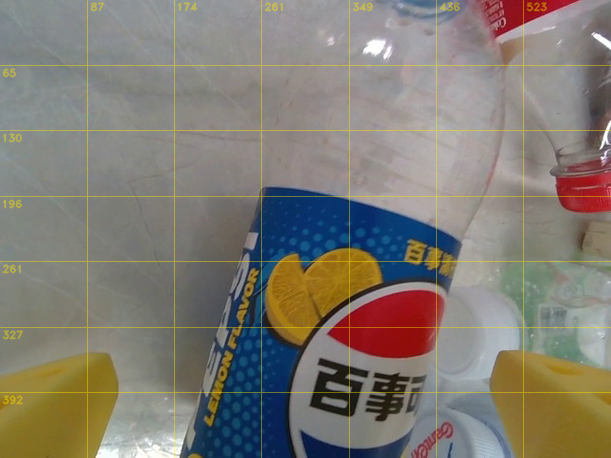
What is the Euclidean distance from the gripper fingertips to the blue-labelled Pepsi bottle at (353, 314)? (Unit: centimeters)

approximately 2.5 centimetres

